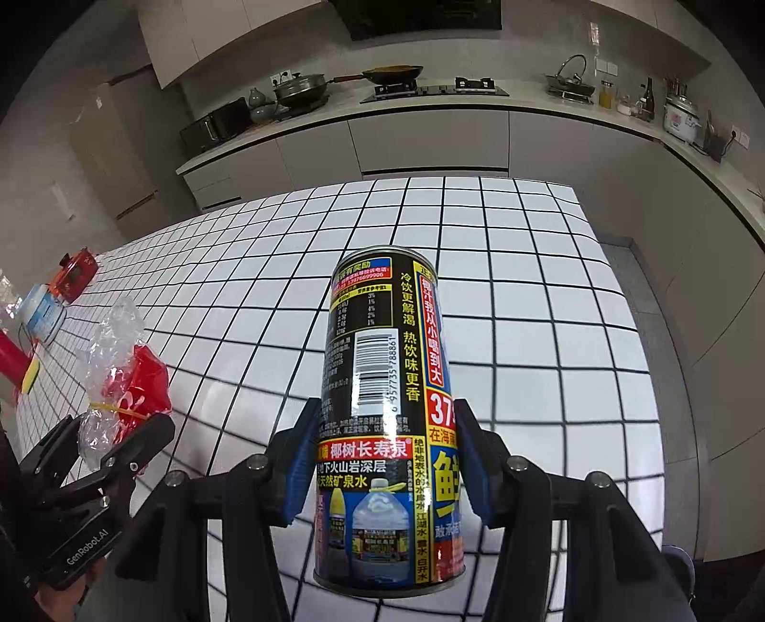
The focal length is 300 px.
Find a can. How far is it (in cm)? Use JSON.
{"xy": [388, 538], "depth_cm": 7.1}
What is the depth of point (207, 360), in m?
0.223
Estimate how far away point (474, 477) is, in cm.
7.9
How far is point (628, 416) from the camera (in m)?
0.134
